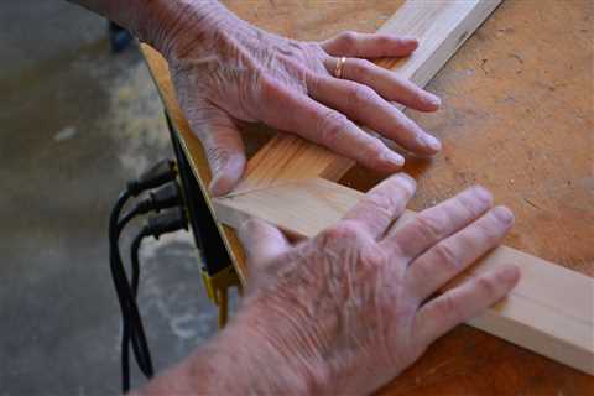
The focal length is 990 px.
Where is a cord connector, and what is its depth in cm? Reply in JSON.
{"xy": [154, 177], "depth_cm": 93.9}
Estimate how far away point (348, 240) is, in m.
0.659
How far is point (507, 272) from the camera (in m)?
0.648
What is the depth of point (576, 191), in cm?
72.6
